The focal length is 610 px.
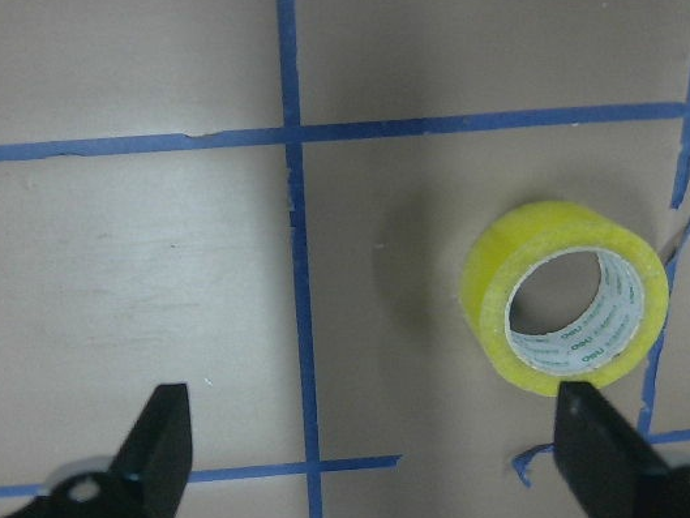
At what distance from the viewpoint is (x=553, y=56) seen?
348mm

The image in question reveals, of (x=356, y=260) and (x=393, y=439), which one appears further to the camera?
(x=393, y=439)

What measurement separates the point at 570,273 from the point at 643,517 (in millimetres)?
312

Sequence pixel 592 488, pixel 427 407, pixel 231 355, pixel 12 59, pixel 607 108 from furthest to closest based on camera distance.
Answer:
pixel 427 407, pixel 231 355, pixel 607 108, pixel 12 59, pixel 592 488

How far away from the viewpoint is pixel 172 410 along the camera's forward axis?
0.13 metres

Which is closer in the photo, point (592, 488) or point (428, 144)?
point (592, 488)

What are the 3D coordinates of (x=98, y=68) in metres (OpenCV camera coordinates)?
(-0.135, -0.105, 0.330)

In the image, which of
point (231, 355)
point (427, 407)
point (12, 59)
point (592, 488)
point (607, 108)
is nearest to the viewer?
point (592, 488)

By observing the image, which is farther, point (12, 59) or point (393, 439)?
point (393, 439)

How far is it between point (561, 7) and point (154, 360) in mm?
324

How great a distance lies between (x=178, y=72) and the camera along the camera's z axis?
0.33 meters

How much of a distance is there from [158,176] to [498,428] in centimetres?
28.7

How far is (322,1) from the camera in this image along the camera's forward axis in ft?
1.07

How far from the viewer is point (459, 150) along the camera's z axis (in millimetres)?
363

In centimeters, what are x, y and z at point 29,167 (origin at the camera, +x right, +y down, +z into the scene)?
(-18.2, -5.3, 34.5)

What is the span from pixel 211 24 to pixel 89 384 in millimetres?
241

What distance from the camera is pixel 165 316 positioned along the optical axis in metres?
0.39

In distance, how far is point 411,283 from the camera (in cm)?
39.2

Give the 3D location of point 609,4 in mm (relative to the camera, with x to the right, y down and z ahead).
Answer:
(147, -141, 340)

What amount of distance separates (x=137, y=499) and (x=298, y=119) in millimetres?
271

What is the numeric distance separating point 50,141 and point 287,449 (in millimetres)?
253

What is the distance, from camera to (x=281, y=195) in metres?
0.36

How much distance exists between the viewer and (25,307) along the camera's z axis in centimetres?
37.5
